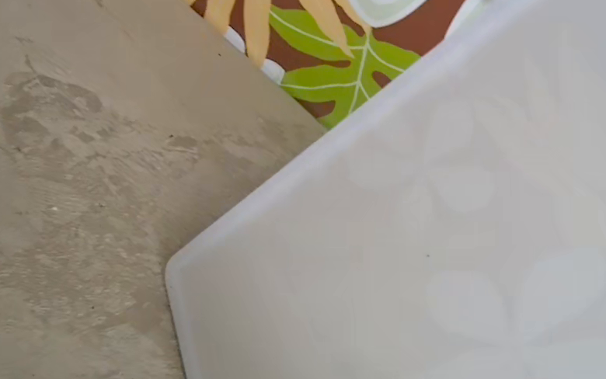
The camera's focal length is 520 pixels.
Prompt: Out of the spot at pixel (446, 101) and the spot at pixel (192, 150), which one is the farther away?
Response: The spot at pixel (192, 150)

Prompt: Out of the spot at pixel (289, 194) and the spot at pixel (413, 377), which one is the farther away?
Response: The spot at pixel (289, 194)

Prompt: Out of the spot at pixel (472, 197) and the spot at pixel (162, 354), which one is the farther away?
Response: The spot at pixel (162, 354)

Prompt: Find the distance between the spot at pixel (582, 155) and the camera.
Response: 19.7 cm

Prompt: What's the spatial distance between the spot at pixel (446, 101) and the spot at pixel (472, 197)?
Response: 4.5 cm

